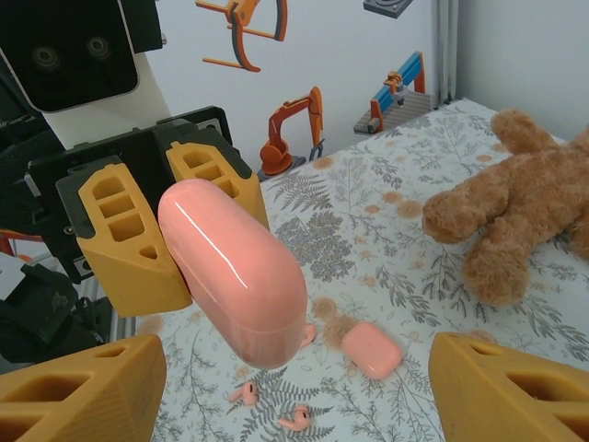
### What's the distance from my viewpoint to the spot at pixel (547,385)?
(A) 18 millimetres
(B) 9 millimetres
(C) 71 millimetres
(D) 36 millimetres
C

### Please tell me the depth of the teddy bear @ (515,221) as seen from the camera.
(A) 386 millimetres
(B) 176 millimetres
A

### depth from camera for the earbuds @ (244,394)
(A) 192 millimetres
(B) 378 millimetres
B

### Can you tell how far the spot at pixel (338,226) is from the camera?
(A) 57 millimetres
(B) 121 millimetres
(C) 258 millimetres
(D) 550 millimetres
D

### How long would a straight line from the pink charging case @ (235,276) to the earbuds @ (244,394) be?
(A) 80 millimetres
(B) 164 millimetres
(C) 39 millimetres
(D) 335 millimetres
D

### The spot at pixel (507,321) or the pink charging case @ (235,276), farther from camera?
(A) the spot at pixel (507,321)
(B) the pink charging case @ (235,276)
A

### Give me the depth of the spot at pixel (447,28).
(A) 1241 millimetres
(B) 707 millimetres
B

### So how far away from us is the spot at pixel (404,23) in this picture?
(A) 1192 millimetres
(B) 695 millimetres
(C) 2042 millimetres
B

